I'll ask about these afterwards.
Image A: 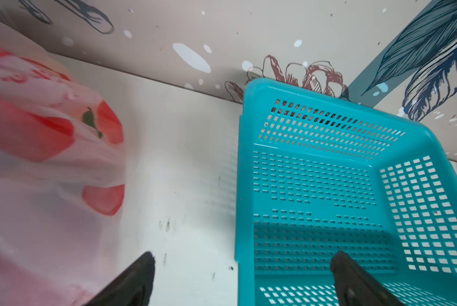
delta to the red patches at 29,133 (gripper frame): left 0.15 m / up 0.04 m / forward 0.06 m
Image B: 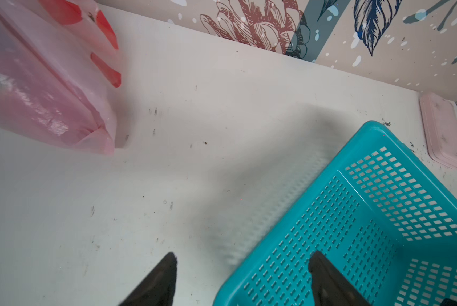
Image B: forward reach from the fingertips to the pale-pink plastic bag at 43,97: 0.14 m
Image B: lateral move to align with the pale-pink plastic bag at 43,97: left 0.21 m
